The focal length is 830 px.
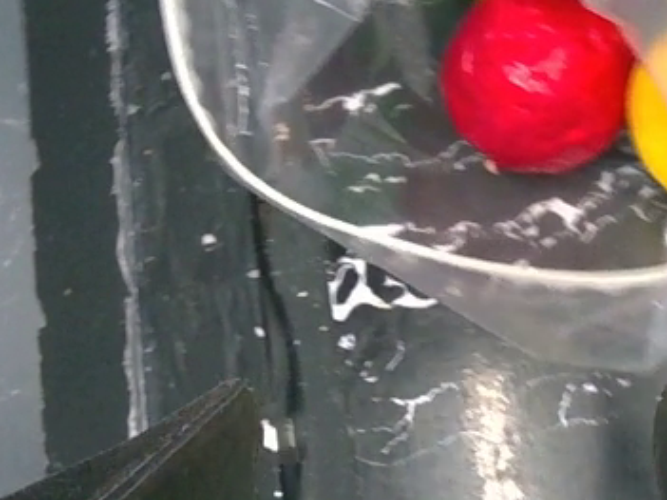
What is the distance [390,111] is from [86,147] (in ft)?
0.53

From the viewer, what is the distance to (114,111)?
43.6cm

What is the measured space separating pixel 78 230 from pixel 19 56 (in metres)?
0.11

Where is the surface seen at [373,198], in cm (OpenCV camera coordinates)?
(1.9, -2.2, 37.0)

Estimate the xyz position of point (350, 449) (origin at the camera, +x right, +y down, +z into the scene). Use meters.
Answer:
(0.008, 0.086, 0.353)

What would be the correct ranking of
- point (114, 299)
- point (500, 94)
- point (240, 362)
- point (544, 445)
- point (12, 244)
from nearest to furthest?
point (500, 94) < point (544, 445) < point (240, 362) < point (114, 299) < point (12, 244)

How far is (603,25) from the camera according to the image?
10.85 inches

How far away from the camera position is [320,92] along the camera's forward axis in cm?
39.2

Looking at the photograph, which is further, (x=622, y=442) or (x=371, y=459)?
(x=371, y=459)

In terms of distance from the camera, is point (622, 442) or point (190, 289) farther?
point (190, 289)

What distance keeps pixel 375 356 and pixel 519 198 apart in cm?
9.1

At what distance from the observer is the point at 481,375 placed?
0.33 metres

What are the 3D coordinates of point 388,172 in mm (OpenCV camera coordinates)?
(26, -34, 370)

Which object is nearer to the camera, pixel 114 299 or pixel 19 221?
pixel 114 299

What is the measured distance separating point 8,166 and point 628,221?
315mm

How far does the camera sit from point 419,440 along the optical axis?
1.112 feet

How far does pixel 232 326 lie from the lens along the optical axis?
0.39 metres

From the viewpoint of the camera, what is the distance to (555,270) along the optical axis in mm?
328

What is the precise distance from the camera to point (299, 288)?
1.245ft

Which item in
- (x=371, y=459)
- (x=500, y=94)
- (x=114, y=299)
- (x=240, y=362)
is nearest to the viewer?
(x=500, y=94)

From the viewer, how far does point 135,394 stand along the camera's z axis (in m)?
0.40

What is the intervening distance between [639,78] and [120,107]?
10.38 inches

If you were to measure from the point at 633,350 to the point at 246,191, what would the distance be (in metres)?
0.19
